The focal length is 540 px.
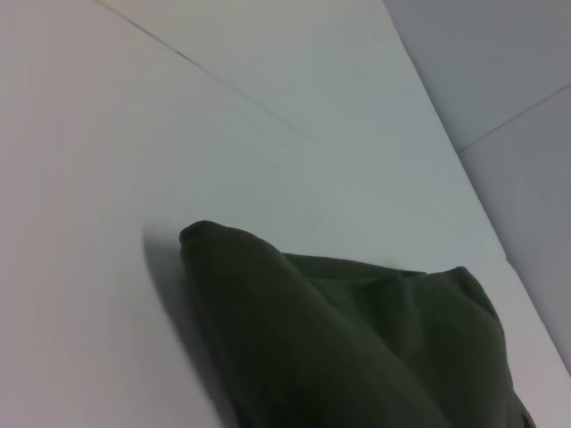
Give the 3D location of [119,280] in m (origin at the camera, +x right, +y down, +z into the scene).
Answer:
(-0.058, 0.023, 0.199)

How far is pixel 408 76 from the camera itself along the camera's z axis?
0.858 metres

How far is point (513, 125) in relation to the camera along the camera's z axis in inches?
31.84

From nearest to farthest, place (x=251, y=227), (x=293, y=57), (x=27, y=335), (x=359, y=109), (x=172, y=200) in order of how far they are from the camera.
(x=27, y=335)
(x=172, y=200)
(x=251, y=227)
(x=293, y=57)
(x=359, y=109)

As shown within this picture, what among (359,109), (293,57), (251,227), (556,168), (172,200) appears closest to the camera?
(172,200)

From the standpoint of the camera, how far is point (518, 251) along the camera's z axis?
761mm

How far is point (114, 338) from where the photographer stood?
0.185 metres

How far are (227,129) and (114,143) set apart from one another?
95 millimetres

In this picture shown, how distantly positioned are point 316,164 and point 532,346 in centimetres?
37.8

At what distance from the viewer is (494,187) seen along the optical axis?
80.5 cm

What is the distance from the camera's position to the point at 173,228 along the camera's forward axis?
0.775 feet

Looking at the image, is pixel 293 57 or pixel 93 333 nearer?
pixel 93 333

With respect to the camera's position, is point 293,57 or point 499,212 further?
point 499,212

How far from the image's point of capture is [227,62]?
366mm

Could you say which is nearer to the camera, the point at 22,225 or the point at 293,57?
the point at 22,225

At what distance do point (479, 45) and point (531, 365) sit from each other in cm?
53.0

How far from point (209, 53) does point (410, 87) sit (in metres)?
0.539

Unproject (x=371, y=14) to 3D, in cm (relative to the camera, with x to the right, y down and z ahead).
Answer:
(14.6, -32.5, 87.3)

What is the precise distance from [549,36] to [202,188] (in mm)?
736

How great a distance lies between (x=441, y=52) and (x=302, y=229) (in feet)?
2.306

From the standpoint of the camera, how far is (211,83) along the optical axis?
0.333m

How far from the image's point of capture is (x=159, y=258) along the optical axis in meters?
0.221

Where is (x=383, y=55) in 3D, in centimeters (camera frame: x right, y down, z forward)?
(14.9, -23.4, 78.7)
